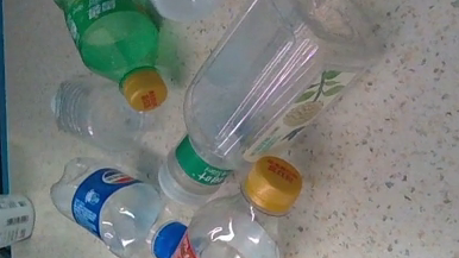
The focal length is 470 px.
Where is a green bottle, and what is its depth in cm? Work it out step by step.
Position in the image: (115, 36)
Opposite edges: (78, 46), (142, 7)
Size in the image = sqrt((142 - 78)**2 + (46 - 7)**2) = 75 px
True size ~ 5.6 cm
Distance = focal length * true size / size in the image = 470 * 5.6 / 75 = 35.1 cm
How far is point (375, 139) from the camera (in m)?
0.249
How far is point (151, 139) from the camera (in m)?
0.400
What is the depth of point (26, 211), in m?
0.603
